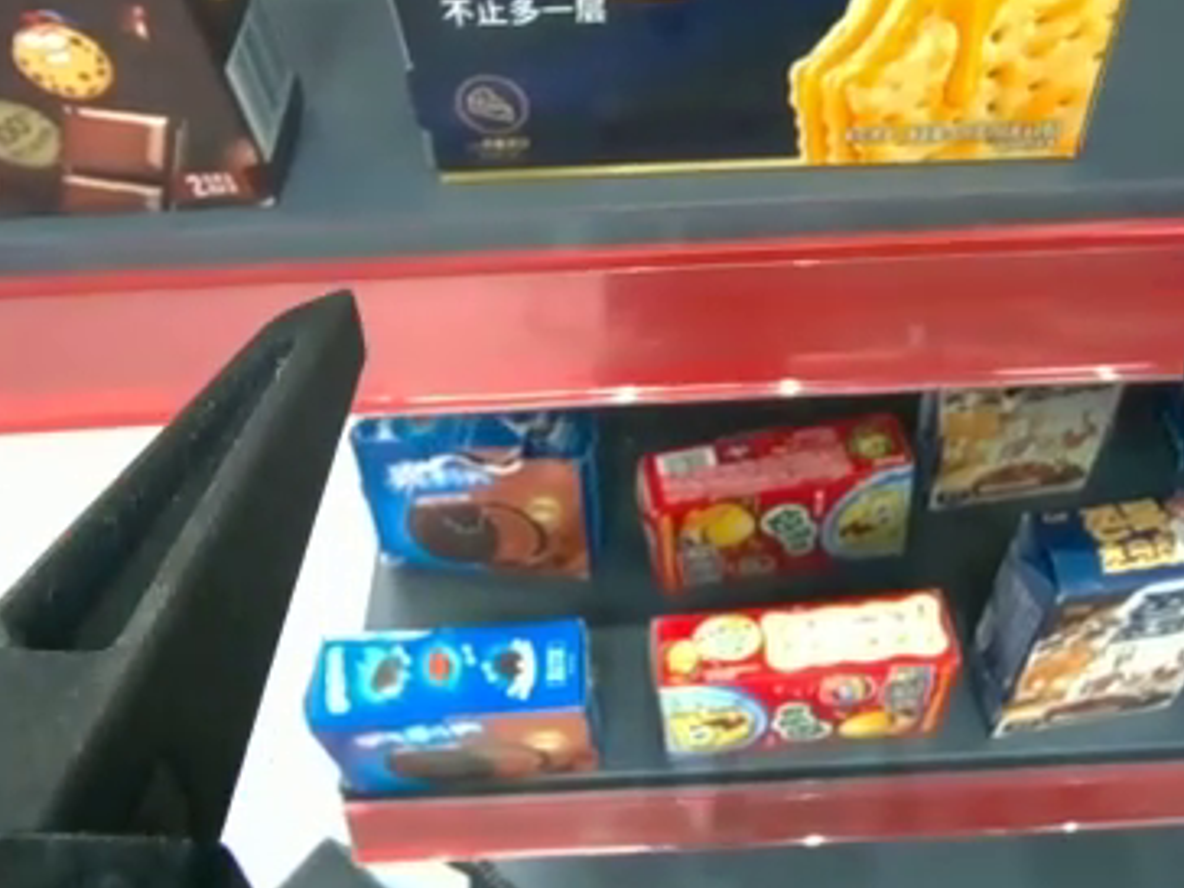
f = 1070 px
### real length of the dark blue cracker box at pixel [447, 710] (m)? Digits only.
0.136

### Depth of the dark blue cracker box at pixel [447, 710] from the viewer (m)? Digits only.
0.506

